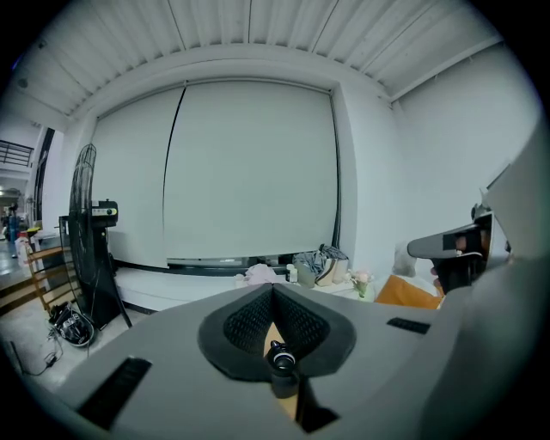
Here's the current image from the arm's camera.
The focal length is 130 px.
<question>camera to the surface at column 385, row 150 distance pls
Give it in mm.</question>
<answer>Its depth is about 1040 millimeters.</answer>
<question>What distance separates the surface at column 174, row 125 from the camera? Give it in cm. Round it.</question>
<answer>Close to 89 centimeters.</answer>
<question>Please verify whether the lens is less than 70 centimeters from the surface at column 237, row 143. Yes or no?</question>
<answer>no</answer>
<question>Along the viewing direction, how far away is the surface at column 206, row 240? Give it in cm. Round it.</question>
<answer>The camera is 102 centimeters from the surface at column 206, row 240.</answer>
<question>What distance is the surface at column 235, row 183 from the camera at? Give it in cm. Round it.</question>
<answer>That's 103 centimeters.</answer>
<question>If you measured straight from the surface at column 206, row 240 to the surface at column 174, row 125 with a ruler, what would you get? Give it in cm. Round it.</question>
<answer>117 centimeters or so.</answer>
